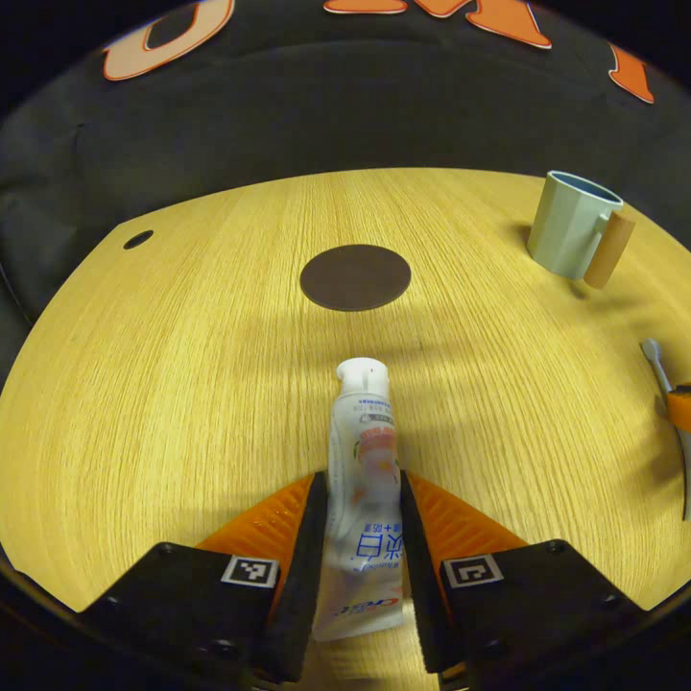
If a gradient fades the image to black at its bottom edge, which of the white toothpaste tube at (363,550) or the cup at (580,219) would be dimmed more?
the white toothpaste tube
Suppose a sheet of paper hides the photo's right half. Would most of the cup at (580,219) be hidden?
yes
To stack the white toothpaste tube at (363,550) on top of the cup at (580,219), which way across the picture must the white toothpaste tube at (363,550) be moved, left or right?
right
